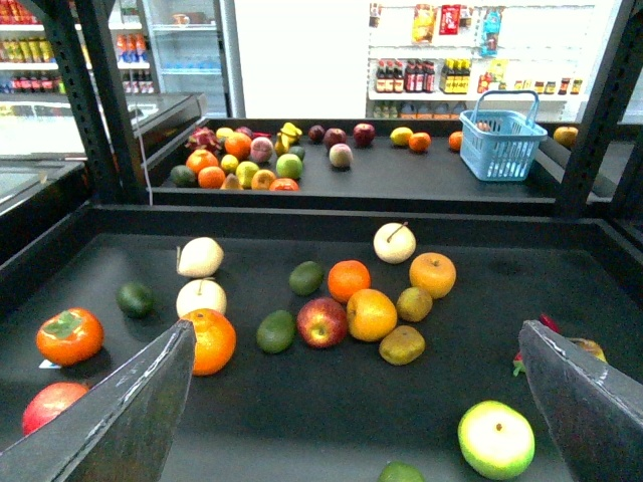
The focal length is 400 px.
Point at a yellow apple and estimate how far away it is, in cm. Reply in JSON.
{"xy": [432, 273], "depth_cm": 75.2}
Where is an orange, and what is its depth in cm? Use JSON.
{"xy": [350, 279], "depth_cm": 72.6}
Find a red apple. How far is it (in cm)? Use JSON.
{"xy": [322, 321], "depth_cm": 63.0}
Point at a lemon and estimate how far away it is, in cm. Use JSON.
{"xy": [401, 137], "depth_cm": 156.3}
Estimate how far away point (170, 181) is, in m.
1.27
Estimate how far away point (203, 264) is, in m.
0.80
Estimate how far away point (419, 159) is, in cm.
144.9
